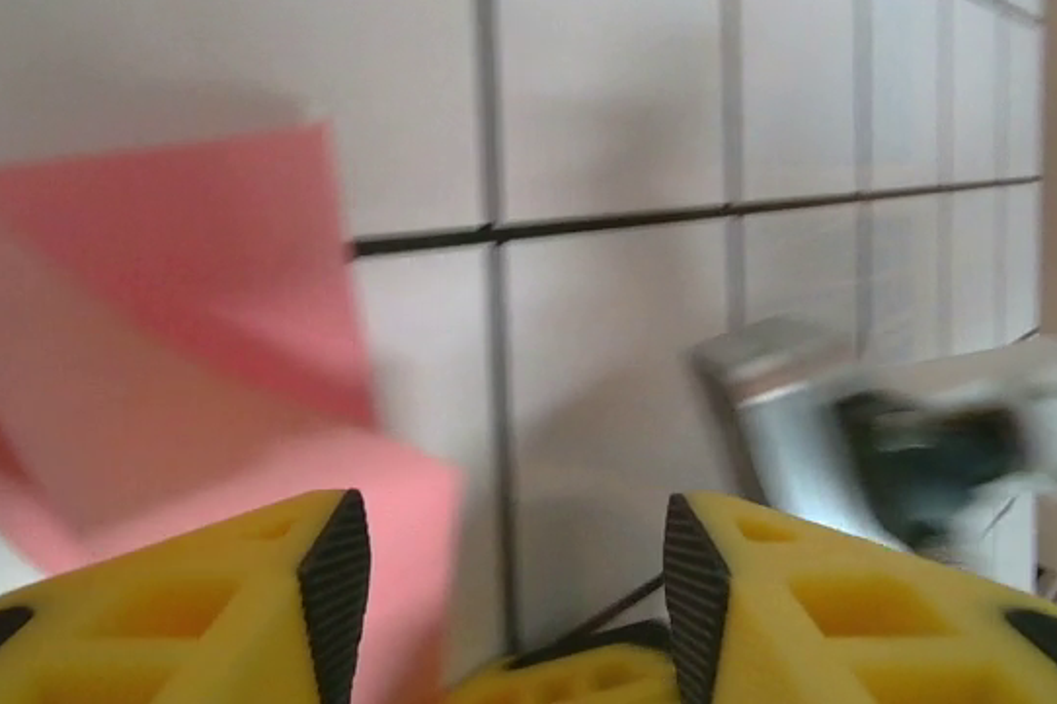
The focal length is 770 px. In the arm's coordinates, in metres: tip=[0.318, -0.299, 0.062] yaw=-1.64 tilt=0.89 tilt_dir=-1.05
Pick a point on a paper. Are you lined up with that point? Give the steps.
Paper: at (69, 410)
Going straight down, the gripper lands at: (285, 440)
Offset right in the image ≈ -0.034 m
Offset up in the image ≈ 0.011 m
Image right, in the arm's axes = (cos(yaw), sin(yaw)) = (cos(-1.64), sin(-1.64)) = (-0.069, -0.998)
Image up, in the arm's axes = (-sin(yaw), cos(yaw)) = (0.998, -0.069)
Move = offset right × image right + offset up × image up = -0.034 × (-0.069, -0.998) + 0.011 × (0.998, -0.069) = (0.013, 0.033) m
New position = tip + move = (0.318, -0.299) + (0.013, 0.033) = (0.331, -0.266) m
Distance to move = √(0.013² + 0.033²) = 0.035 m
Lined up (within 0.02 m)? 0.035 ≥ 0.02, so no
